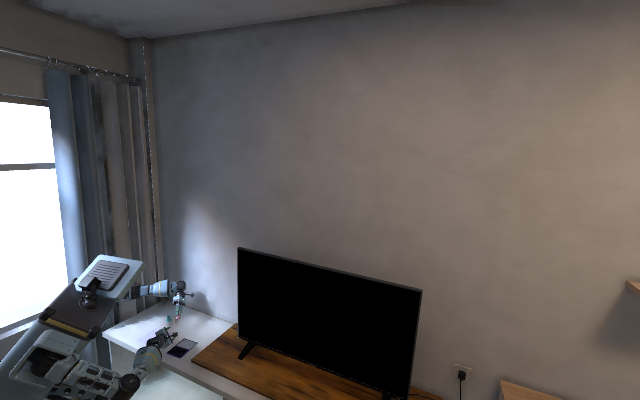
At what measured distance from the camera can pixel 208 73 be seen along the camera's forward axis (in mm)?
1894

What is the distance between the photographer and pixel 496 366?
4.773ft

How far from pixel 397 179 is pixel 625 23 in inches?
40.25

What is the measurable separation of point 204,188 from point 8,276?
121.3 cm

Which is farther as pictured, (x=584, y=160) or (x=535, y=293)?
(x=535, y=293)

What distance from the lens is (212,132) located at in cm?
195.9

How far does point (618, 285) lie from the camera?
1.207m

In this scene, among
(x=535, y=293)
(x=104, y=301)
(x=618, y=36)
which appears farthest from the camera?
(x=104, y=301)

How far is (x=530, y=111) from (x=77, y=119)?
2.498 metres

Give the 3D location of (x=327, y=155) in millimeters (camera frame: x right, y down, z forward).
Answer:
(43, -256, 1645)

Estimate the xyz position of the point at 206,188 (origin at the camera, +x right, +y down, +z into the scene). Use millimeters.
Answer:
(-819, -83, 2063)

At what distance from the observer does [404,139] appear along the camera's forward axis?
4.793 feet

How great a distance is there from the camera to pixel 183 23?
1746 mm

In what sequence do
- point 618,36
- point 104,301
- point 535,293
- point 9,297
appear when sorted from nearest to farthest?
point 618,36 → point 535,293 → point 104,301 → point 9,297

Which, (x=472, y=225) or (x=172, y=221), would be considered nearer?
(x=472, y=225)

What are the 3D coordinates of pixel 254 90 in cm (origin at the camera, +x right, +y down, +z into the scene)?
(-40.6, -67.9, 177.2)

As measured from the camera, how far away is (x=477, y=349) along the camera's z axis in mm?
1479

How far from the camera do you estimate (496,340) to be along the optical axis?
143.5cm

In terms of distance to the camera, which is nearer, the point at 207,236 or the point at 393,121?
the point at 393,121

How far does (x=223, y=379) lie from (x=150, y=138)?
1740 millimetres

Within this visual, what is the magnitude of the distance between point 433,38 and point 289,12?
75.9 centimetres

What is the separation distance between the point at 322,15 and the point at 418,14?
0.500 meters

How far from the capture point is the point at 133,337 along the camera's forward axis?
1.968 m
